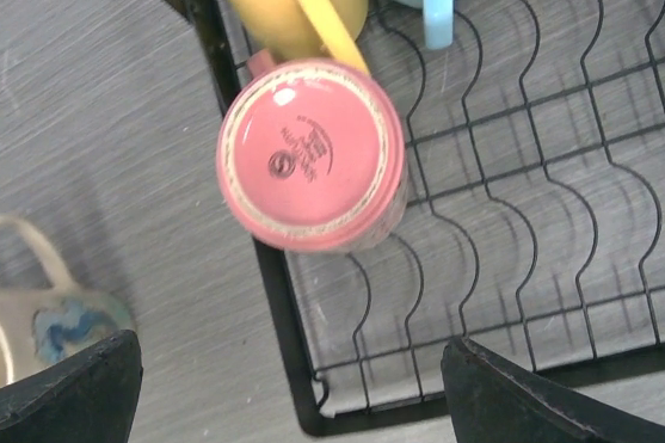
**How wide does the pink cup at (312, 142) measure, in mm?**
About 83 mm

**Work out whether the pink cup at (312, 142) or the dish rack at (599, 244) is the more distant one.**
The dish rack

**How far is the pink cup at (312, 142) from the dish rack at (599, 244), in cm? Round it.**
About 21 cm

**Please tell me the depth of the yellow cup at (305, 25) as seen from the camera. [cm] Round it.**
About 28 cm

